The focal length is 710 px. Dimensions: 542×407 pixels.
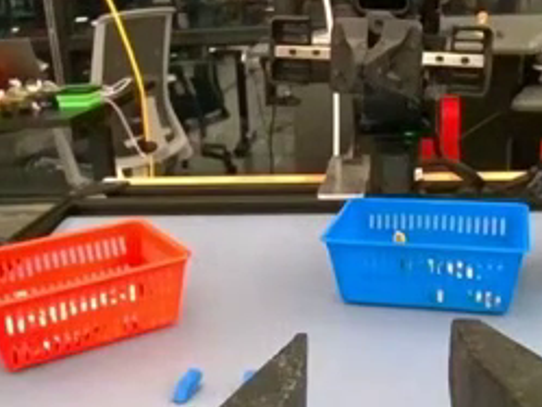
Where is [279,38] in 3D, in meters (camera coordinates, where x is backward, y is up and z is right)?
(-0.600, 0.139, 0.008)

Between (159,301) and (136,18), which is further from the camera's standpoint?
(136,18)

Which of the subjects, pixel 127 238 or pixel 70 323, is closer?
pixel 70 323

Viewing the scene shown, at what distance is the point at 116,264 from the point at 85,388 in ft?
0.524

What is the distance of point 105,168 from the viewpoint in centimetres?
244.9

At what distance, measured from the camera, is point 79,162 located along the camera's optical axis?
2837mm

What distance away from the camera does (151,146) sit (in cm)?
264.9

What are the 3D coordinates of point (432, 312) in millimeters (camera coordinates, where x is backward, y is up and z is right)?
(-529, -83, 122)

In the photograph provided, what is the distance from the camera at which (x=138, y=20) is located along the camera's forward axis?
279.3 centimetres

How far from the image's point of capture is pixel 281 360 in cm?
8.9

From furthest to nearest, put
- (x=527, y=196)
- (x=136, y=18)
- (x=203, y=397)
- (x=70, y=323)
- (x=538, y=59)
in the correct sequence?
(x=136, y=18) > (x=538, y=59) > (x=527, y=196) > (x=70, y=323) > (x=203, y=397)

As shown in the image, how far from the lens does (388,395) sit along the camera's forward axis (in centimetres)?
42.6

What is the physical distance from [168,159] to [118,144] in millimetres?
428

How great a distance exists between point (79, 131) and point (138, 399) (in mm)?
2065

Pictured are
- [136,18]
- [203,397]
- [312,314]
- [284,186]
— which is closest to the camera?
[203,397]

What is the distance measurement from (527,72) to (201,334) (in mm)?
787

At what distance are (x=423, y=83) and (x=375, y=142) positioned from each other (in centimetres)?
14.7

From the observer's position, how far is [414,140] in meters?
0.717

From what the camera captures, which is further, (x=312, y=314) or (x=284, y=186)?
(x=284, y=186)

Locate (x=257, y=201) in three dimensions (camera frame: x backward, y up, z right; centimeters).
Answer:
(-78.2, 0.2, -1.4)

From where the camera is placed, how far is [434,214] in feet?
1.993

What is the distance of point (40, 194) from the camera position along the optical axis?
12.242 ft

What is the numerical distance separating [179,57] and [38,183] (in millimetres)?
1014
